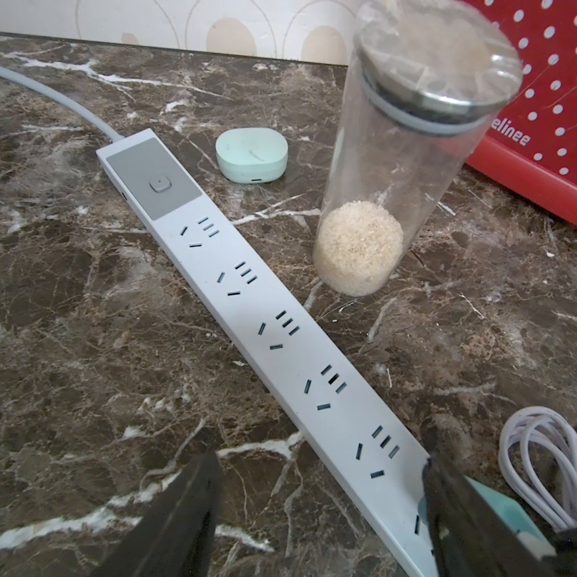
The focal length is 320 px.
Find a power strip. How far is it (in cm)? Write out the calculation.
Pixel: (372, 455)
Edge pixels: (255, 371), (317, 324)
Size in pixels = √((317 - 255)² + (371 - 324)²) = 78 px
Real size ≈ 4.5 cm
Distance from the camera = focal length · real size / size in pixels = 320 · 4.5 / 78 = 18.5 cm
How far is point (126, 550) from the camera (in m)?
0.061
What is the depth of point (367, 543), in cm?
18.3
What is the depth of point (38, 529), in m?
0.164
